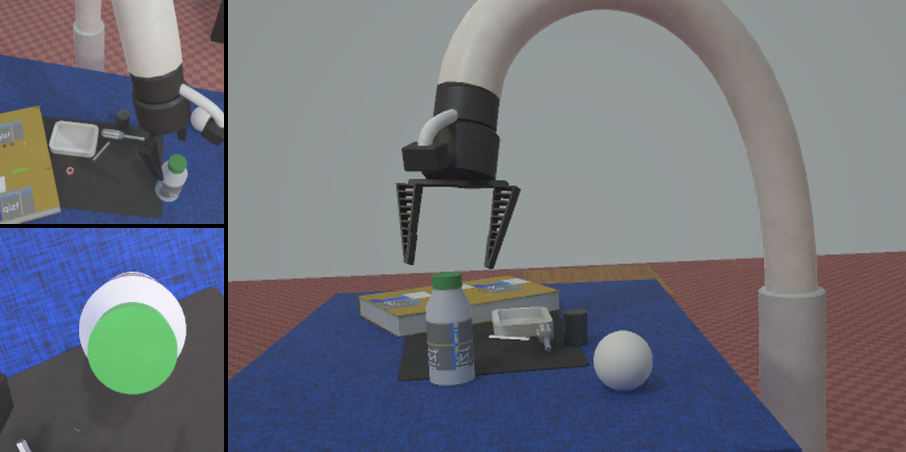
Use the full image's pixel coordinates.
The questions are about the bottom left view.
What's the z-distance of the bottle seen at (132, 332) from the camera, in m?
Roughly 0.108m.
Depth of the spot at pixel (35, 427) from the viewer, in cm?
Roughly 23.8cm.
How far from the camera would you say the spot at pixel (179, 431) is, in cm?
Roughly 23.3cm.
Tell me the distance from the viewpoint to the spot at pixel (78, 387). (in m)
Roughly 0.230m.
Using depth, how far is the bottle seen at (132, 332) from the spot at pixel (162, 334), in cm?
Roughly 1.0cm.
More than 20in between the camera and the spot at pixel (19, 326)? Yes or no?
No.
